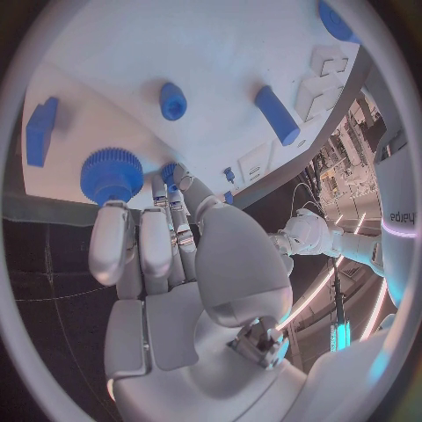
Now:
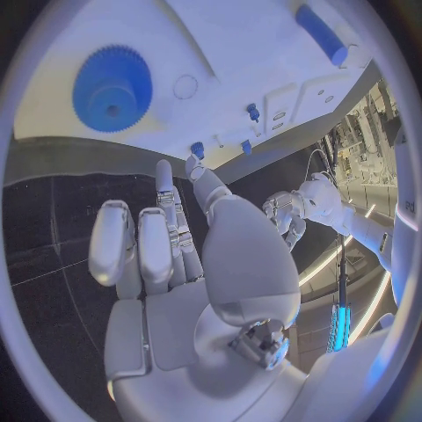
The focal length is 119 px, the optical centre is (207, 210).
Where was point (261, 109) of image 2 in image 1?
[237, 169]
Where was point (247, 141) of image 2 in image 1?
[229, 192]
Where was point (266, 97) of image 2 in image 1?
[239, 160]
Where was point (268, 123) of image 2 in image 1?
[245, 177]
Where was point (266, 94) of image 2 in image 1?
[239, 158]
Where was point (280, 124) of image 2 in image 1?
[256, 175]
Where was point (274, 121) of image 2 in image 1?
[251, 175]
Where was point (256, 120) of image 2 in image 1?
[231, 181]
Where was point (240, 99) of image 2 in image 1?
[216, 168]
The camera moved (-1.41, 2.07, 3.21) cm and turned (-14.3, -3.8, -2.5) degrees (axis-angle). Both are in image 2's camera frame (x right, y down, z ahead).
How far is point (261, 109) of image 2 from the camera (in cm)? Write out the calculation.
Same point in image 1: (237, 169)
Lens distortion: too large to triangulate
Depth ≈ 14.8 cm
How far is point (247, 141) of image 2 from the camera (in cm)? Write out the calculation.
Same point in image 1: (229, 192)
Lens distortion: too large to triangulate
Depth ≈ 23.9 cm
